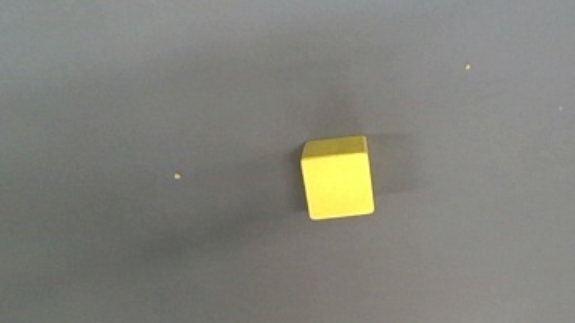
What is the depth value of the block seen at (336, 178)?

approximately 17.3 inches

